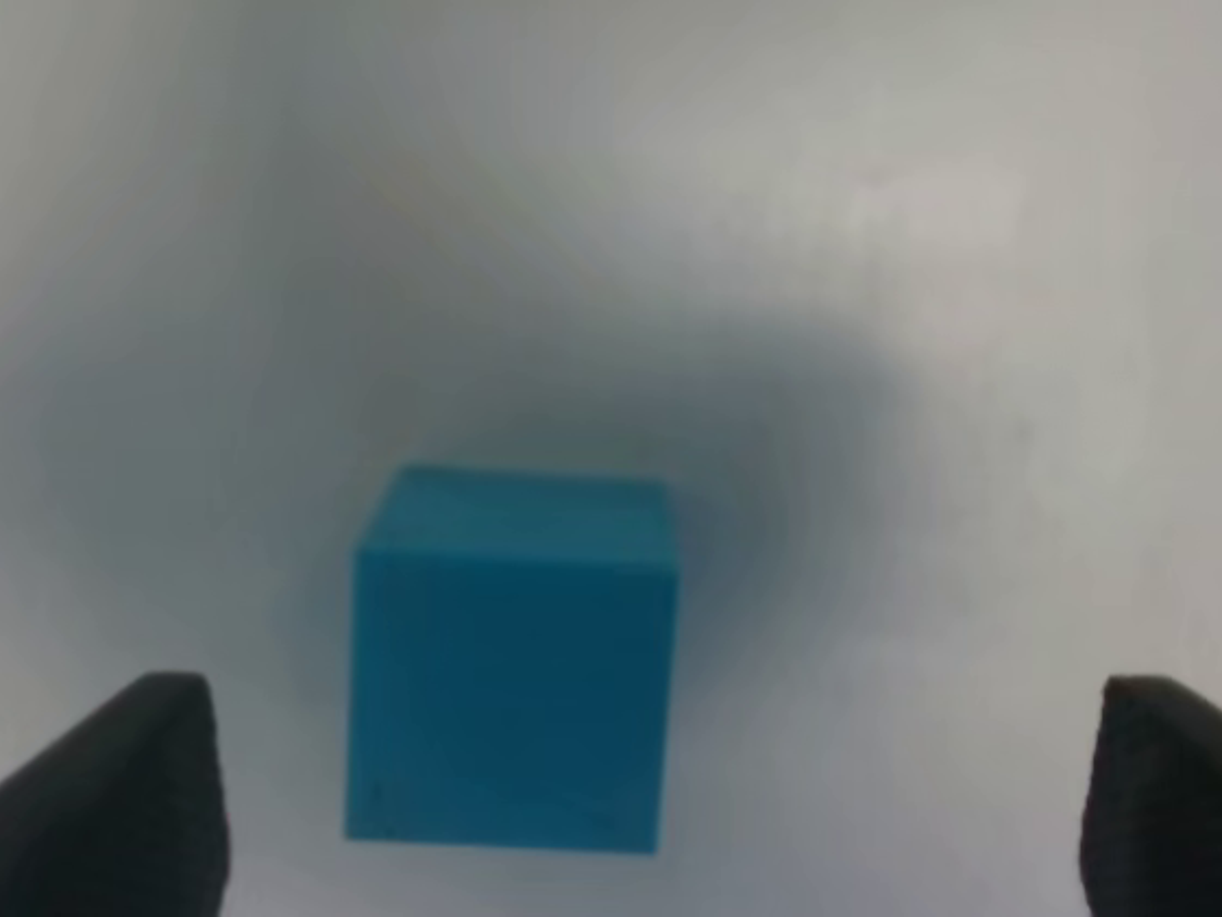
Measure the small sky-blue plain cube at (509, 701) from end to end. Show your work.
True span ≈ 5.2 cm
Edge pixels: (503, 844), (521, 476)
Apparent span = sqrt((521 - 503)^2 + (844 - 476)^2) = 368 px
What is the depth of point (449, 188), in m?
0.187
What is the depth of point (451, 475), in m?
0.198
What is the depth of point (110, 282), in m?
0.189
